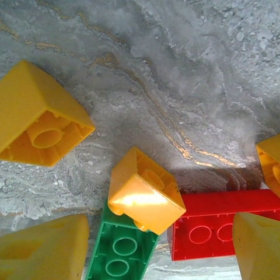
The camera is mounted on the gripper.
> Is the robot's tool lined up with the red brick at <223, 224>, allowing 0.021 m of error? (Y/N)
N
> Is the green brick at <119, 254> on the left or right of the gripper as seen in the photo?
left
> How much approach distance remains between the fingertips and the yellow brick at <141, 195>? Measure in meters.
0.011 m
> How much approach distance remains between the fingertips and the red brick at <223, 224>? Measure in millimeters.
25 mm
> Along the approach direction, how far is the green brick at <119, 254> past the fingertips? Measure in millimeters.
15 mm
